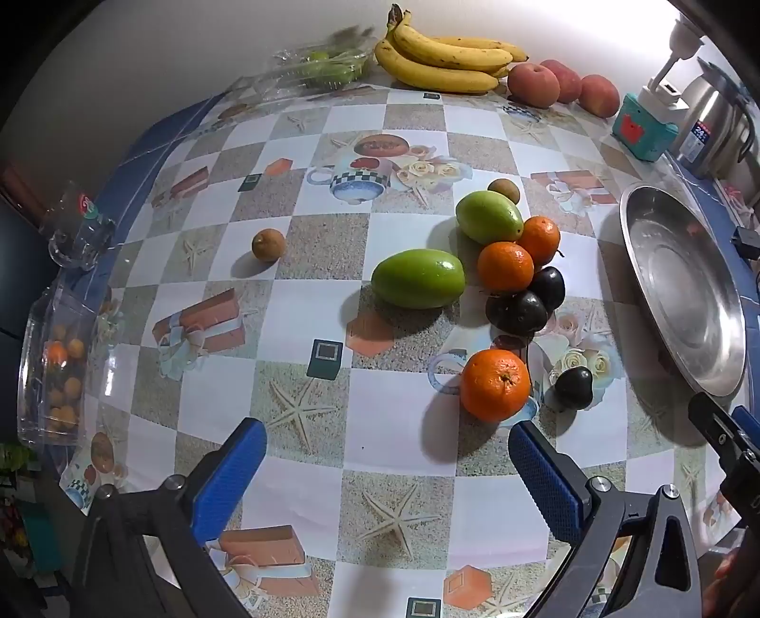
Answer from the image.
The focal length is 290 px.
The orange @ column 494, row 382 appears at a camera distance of 13.9 cm.
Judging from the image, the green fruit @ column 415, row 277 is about 5.6 cm long.
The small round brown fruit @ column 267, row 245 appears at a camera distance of 19.2 cm.
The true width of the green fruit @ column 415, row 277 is 3.6 cm.
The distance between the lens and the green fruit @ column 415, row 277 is 16.4 cm.
